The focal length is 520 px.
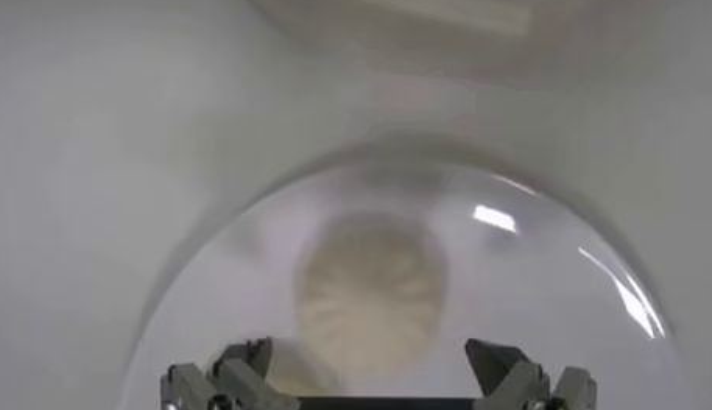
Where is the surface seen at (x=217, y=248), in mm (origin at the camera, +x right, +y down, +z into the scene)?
(-74, 23, 274)

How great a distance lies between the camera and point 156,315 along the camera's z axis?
0.862 ft

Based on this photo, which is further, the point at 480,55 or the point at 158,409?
the point at 480,55

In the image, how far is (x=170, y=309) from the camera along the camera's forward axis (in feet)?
0.871

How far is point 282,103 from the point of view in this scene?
0.318 metres

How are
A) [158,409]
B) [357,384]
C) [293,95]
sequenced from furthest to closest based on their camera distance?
[293,95]
[357,384]
[158,409]

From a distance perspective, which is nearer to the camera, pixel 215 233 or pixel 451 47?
pixel 215 233

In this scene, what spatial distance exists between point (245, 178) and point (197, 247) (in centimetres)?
4.9

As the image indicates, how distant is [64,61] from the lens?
31.1 centimetres

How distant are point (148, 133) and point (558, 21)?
0.887 feet

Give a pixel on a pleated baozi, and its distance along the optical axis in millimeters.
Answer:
(371,296), 293 millimeters

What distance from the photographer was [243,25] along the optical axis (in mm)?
326

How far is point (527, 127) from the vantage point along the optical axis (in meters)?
0.330

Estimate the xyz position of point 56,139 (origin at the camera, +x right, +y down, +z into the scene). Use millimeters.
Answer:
(-176, -38, 301)

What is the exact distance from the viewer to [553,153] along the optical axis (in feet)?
1.075

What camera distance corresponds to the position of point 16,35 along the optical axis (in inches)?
12.24

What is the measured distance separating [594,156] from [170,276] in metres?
0.269

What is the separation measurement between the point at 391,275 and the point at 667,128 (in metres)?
0.206
